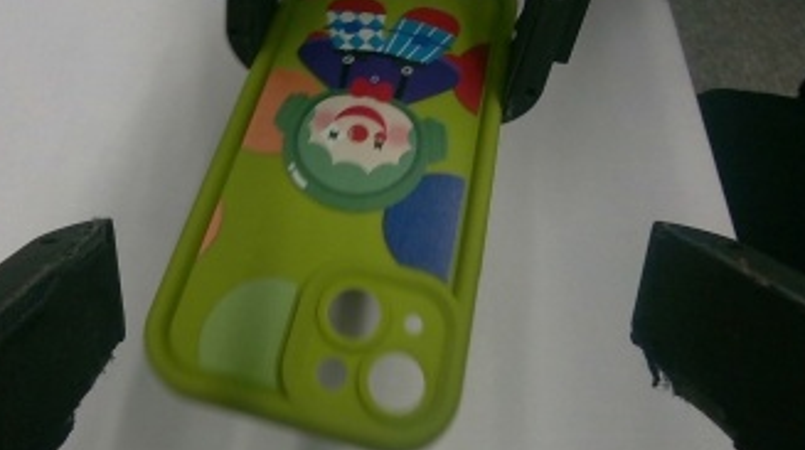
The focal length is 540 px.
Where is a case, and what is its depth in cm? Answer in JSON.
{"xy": [350, 215], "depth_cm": 14.4}
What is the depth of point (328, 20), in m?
0.172
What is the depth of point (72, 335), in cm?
7.5
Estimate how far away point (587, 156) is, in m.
0.243
